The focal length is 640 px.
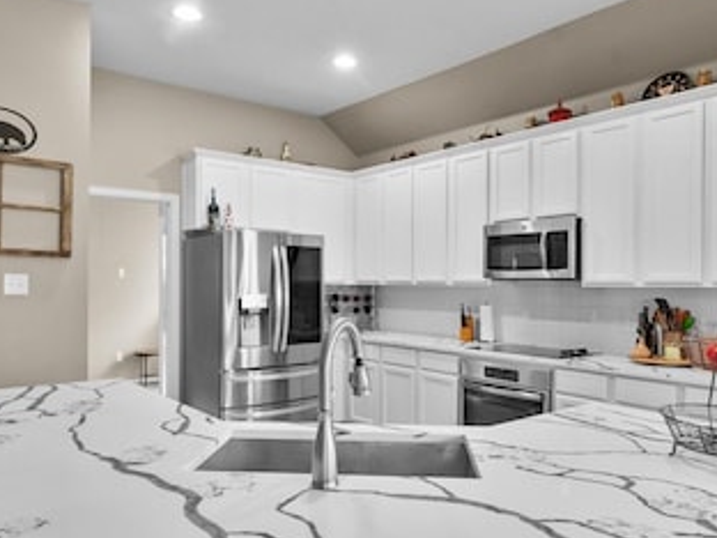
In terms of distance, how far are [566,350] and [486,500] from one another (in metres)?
3.04

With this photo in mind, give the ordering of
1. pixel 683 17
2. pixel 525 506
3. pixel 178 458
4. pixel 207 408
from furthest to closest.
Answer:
pixel 207 408 → pixel 683 17 → pixel 178 458 → pixel 525 506

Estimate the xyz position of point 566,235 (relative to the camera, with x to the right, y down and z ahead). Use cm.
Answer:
(129, -20, 389)

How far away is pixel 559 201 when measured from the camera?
158 inches

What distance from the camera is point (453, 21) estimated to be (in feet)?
12.7

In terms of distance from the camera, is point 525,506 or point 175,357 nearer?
point 525,506

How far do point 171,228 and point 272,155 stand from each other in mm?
1158

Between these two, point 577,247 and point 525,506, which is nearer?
point 525,506

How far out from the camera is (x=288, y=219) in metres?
5.23

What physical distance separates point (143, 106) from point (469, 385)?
316cm

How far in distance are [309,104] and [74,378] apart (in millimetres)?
3043

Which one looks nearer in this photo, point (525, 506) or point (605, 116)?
point (525, 506)

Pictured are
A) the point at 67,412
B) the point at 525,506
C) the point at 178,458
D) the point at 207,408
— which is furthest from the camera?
the point at 207,408

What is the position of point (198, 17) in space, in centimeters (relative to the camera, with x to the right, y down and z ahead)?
(-94, -148, 380)

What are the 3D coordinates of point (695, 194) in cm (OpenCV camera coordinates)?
(178, -39, 332)

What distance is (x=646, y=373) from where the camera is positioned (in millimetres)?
3198

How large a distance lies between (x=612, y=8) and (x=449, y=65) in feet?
4.24

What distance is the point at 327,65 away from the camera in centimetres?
459

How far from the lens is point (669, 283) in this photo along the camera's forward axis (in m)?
3.42

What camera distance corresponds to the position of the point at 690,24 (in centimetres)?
343

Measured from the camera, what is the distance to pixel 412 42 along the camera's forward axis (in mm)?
4189

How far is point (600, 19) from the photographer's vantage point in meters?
3.67

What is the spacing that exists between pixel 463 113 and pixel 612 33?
4.90 ft
